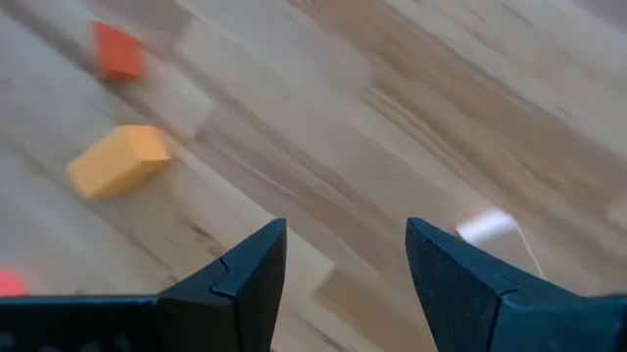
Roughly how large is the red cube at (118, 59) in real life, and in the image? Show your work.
Actual span ~ 4.1 cm
Edges: (116, 26), (120, 82)
Apparent span = sqrt((120 - 116)**2 + (82 - 26)**2) = 56 px
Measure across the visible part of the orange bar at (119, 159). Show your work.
Actual span ~ 7.2 cm
Edges: (74, 187), (161, 135)
Apparent span = sqrt((161 - 74)**2 + (187 - 135)**2) = 101 px
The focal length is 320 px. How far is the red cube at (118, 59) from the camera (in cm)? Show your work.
Distance = focal length * actual span / apparent span = 320 * 4.1 / 56 = 23.4 cm
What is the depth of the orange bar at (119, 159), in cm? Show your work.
Distance = focal length * actual span / apparent span = 320 * 7.2 / 101 = 22.8 cm
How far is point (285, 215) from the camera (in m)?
0.234
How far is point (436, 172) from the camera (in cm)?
21.3
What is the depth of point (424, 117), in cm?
21.1
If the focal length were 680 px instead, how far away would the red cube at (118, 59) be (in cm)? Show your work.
Distance = focal length * actual span / apparent span = 680 * 4.1 / 56 = 49.8 cm
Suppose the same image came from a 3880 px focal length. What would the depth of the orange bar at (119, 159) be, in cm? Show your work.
Distance = focal length * actual span / apparent span = 3880 * 7.2 / 101 = 276.6 cm
